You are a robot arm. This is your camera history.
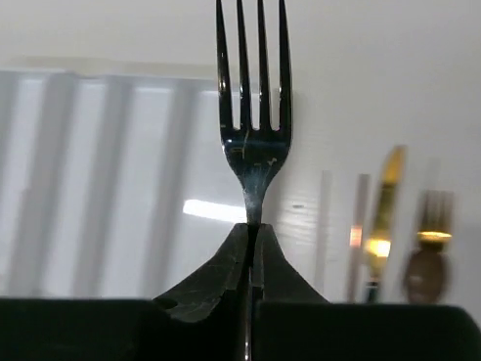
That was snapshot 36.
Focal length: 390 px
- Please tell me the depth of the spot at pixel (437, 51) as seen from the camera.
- 31.0 cm.
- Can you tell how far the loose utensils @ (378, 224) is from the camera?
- 31.6 cm.
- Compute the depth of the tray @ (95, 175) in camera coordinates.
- 43.6 cm.
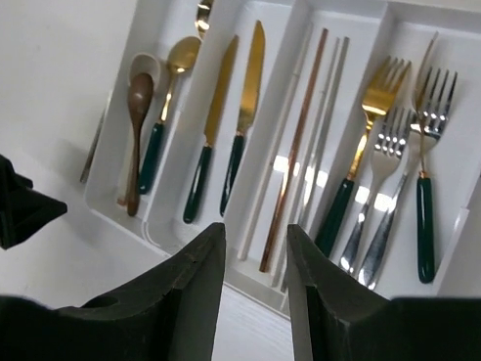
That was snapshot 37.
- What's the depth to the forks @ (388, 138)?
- 30.4 cm.
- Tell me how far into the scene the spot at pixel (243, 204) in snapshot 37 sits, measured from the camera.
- 36.9 cm.
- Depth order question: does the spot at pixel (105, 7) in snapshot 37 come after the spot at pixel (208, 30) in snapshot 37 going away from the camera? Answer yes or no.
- Yes.
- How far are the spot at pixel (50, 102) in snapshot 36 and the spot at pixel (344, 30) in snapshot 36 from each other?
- 35.0 cm.
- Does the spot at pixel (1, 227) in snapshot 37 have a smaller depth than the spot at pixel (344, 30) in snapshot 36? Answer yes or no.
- No.
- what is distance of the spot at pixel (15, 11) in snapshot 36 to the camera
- 51.6 cm.
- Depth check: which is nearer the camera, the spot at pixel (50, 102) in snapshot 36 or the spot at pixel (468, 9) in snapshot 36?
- The spot at pixel (468, 9) in snapshot 36.
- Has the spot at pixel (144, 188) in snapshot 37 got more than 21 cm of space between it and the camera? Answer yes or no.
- Yes.
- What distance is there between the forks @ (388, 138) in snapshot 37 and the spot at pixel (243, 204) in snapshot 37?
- 14.5 cm.
